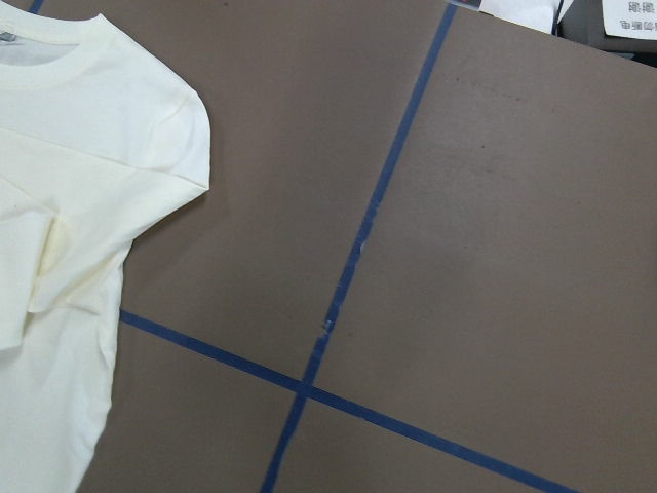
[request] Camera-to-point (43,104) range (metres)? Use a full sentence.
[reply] Relative to the camera, point (43,104) sits at a depth of 0.464 m.
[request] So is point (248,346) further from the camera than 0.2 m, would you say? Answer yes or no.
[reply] yes
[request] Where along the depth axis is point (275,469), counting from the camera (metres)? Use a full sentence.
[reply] The distance between the lens and point (275,469) is 0.393 m.
